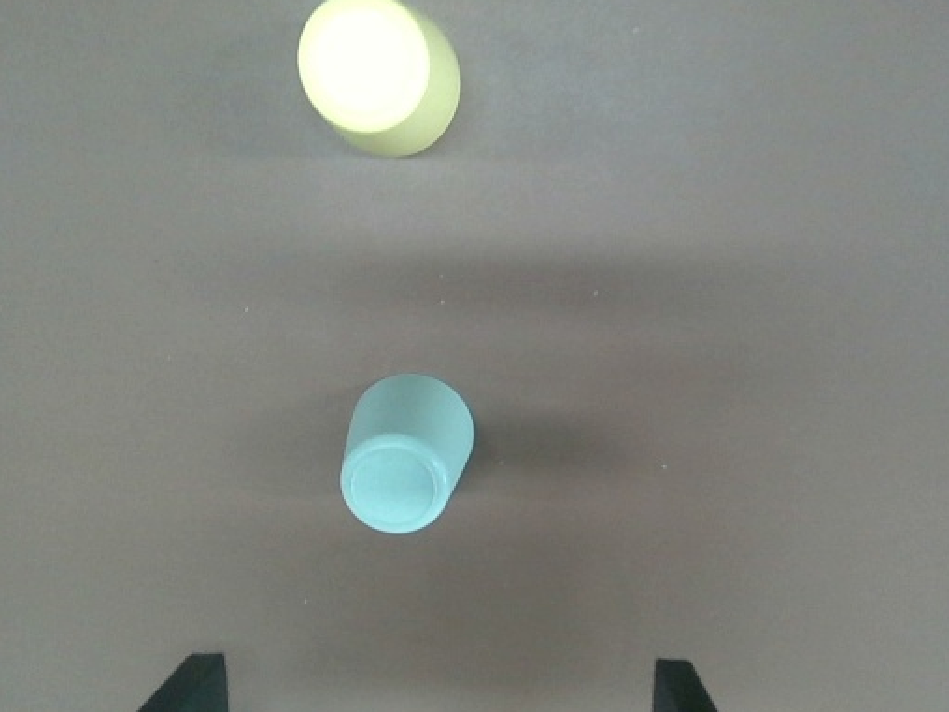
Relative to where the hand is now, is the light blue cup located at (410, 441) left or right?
Left
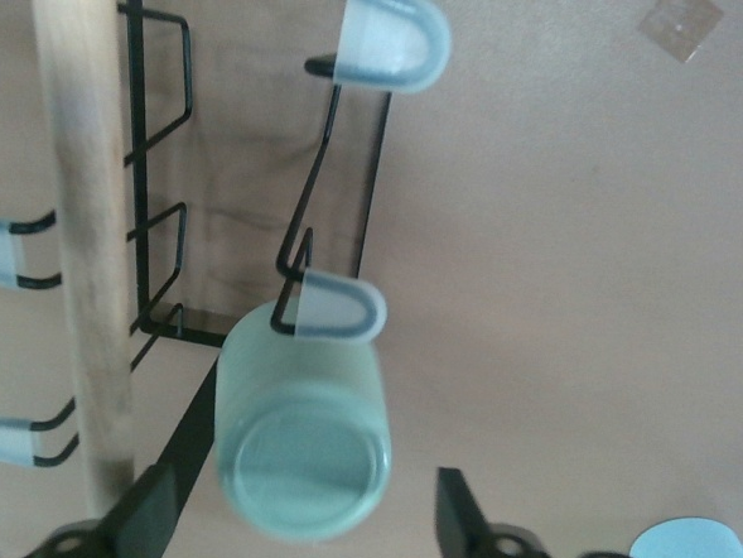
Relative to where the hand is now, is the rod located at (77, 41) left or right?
Left
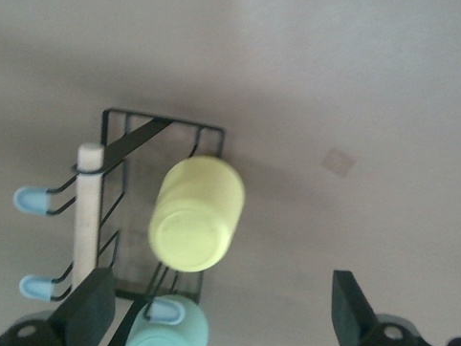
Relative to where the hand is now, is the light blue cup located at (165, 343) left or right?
Left
